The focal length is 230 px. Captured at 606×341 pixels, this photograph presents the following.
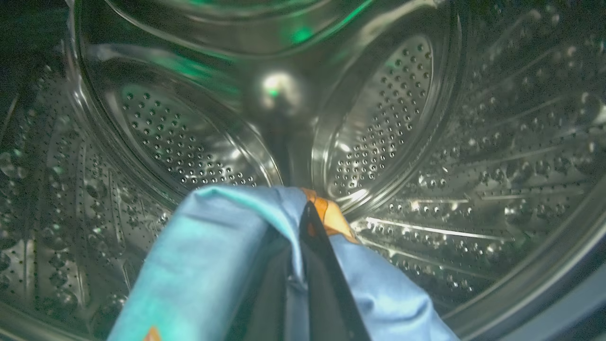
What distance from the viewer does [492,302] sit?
0.156 m

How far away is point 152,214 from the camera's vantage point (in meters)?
0.314

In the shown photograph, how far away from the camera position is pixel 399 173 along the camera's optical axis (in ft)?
1.235

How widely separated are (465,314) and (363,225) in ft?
0.727

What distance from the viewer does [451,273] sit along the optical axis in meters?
0.257

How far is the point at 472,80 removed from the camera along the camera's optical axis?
27.3cm

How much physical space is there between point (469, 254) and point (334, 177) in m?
0.198

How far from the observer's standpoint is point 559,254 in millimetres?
131

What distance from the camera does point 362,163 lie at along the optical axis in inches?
14.41

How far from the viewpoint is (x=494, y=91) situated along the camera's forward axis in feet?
0.832

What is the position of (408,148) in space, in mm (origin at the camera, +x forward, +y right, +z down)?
(362, 166, -24)

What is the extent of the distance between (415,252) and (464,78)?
9.02 inches

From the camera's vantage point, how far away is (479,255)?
0.244 m

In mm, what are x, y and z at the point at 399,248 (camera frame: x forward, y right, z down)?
(325, 136, 118)

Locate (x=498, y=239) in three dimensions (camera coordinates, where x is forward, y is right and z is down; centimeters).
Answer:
(23.4, 20.3, 7.8)
